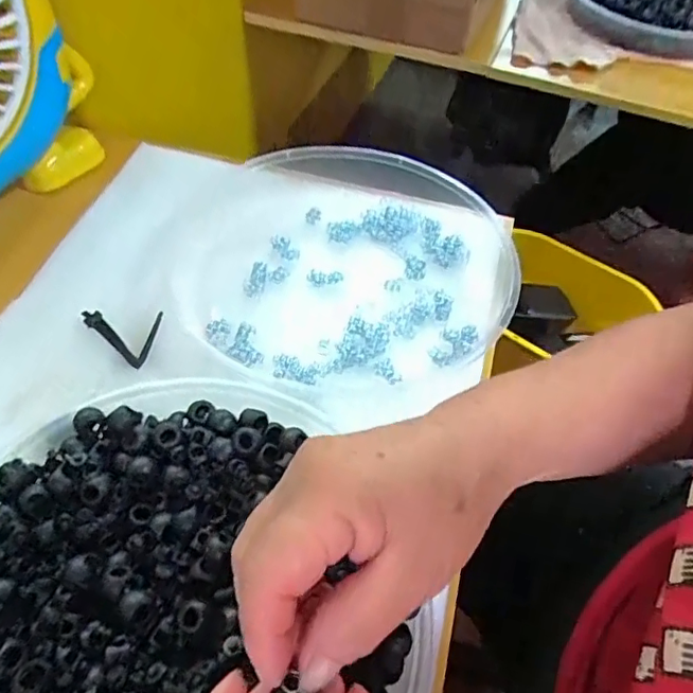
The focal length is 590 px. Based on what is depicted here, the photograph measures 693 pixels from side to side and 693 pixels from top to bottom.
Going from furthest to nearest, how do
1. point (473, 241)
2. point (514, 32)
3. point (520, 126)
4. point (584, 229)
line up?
point (584, 229), point (520, 126), point (514, 32), point (473, 241)

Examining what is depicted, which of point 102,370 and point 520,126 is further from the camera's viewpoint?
point 520,126

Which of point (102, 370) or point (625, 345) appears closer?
point (625, 345)

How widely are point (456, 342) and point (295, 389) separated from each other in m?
0.115

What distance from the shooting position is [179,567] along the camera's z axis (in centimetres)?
28.2

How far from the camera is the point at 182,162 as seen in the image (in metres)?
0.478

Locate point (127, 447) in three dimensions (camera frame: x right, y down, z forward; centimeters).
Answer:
(-11.5, 5.3, 31.0)

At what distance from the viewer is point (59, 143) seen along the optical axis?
521mm

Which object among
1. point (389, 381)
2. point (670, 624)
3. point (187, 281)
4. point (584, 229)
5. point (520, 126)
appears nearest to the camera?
point (670, 624)

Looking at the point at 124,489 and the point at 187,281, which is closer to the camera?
the point at 124,489

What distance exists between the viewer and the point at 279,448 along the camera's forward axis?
0.311m

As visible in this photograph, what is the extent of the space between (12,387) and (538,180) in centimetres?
108.0

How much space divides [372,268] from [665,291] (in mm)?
1373

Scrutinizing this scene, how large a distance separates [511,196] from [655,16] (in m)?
0.449

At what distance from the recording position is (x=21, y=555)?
0.276 meters

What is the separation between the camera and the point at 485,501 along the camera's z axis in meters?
0.219

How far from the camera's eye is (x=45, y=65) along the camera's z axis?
48.2cm

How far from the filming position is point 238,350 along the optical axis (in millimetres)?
389

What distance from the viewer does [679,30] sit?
2.893 ft

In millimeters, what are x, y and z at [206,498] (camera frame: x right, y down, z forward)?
(-71, 77, 299)

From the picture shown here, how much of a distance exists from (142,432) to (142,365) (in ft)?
0.287

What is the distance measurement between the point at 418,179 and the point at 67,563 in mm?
378

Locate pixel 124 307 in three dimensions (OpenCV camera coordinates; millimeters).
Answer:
(-153, -27, 409)
